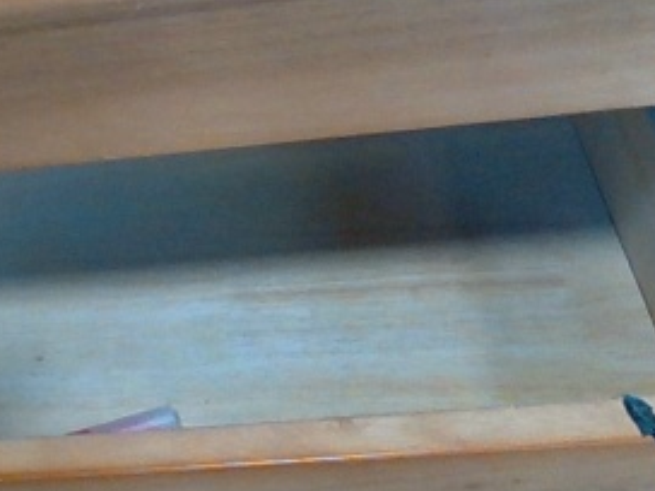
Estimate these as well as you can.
Q1. Distance of the point at (319,477) from the lens?
A1. about 0.269 m

Q2. Guess how far the point at (509,217) is from the lens.
A2. about 0.470 m

Q3. Need the closer of the point at (292,39) and the point at (256,232) to the camera.
A3. the point at (292,39)

